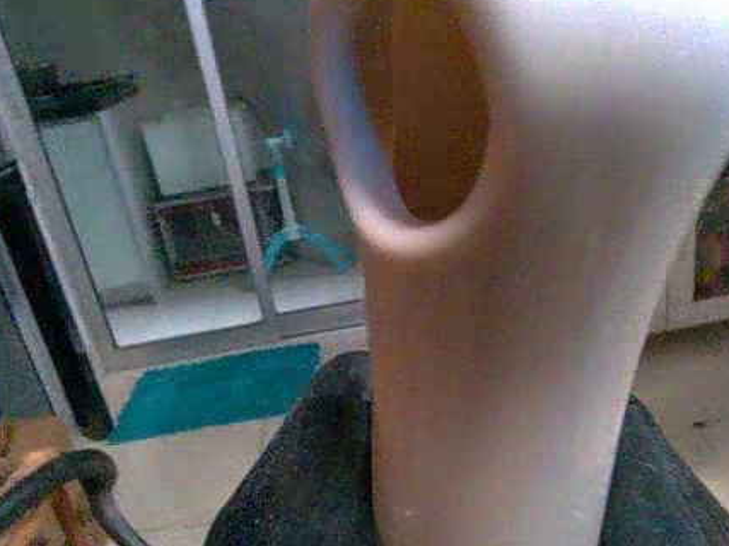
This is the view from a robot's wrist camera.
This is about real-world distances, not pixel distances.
The straight-line distance between the spot at [62, 354] and the spot at [40, 267] is 0.20 m.
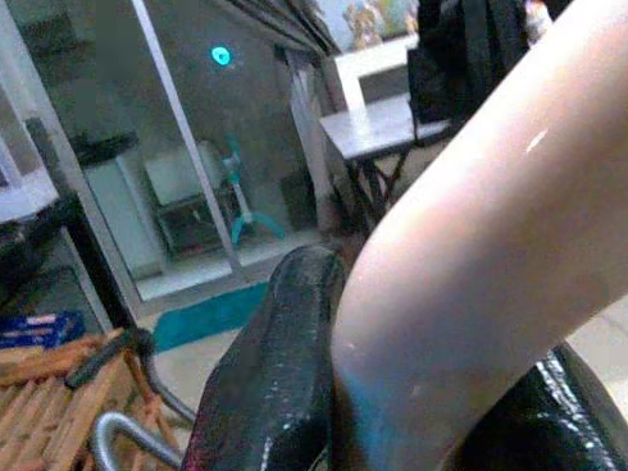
The straight-line distance between the spot at [54, 389] and the spot at [14, 392] is 0.10 m.
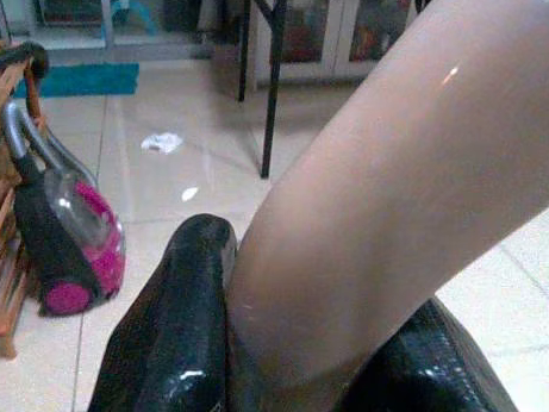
The straight-line distance between the spot at [75, 342] and the spot at [91, 322] is 0.05 m.
